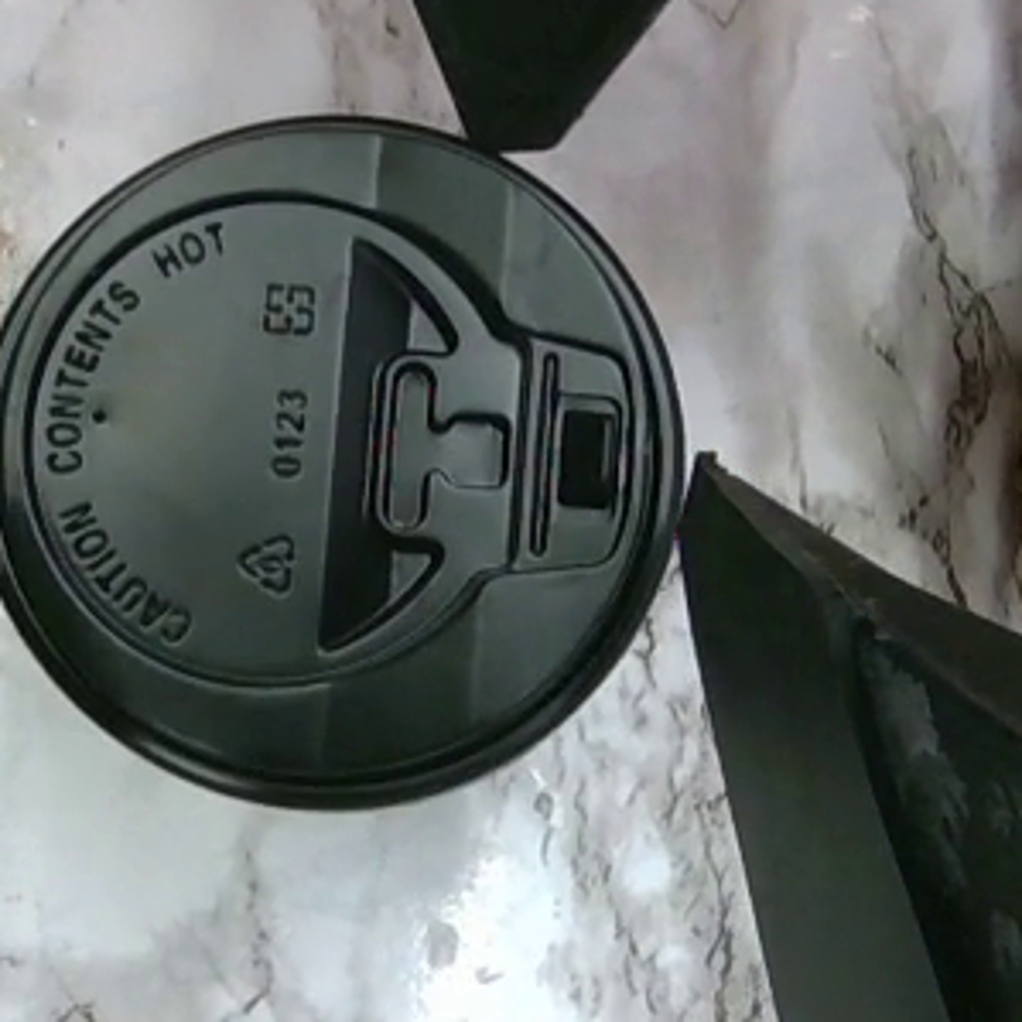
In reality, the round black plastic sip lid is 8.2 centimetres wide.
